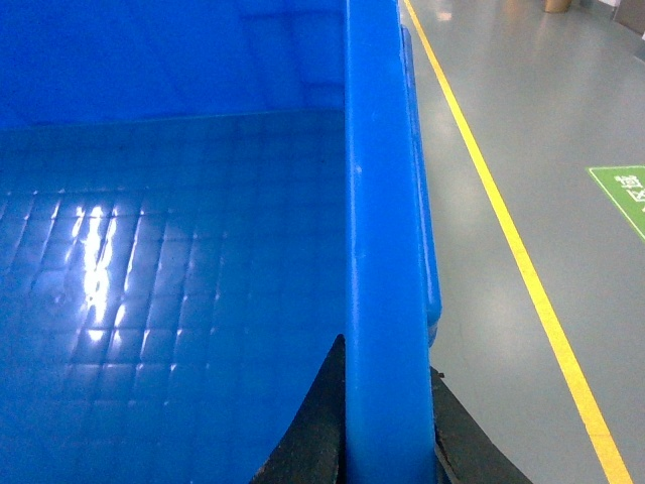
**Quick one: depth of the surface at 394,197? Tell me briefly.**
In this image, the depth of the surface at 394,197 is roughly 8.6 cm.

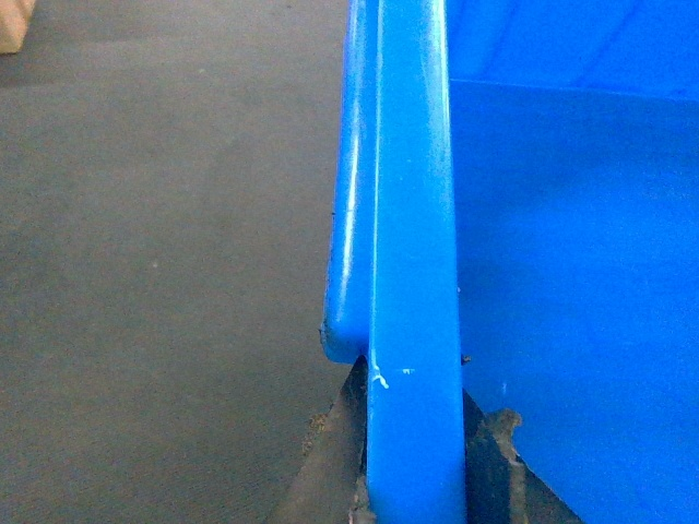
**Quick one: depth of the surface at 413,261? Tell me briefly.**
In this image, the depth of the surface at 413,261 is roughly 7.4 cm.

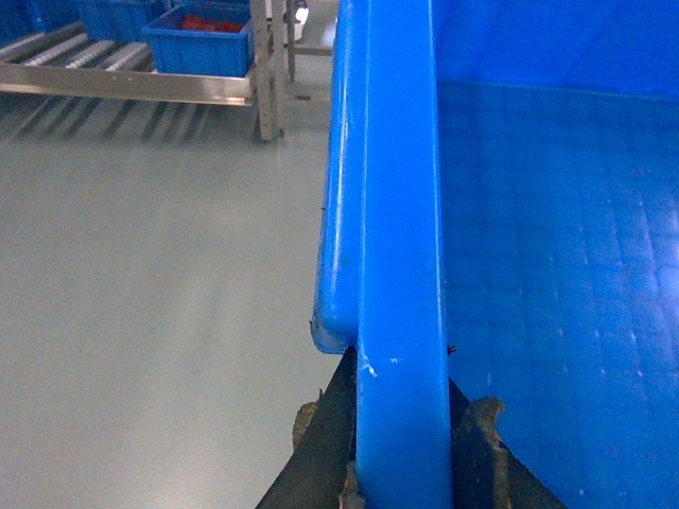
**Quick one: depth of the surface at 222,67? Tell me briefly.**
In this image, the depth of the surface at 222,67 is roughly 162.7 cm.

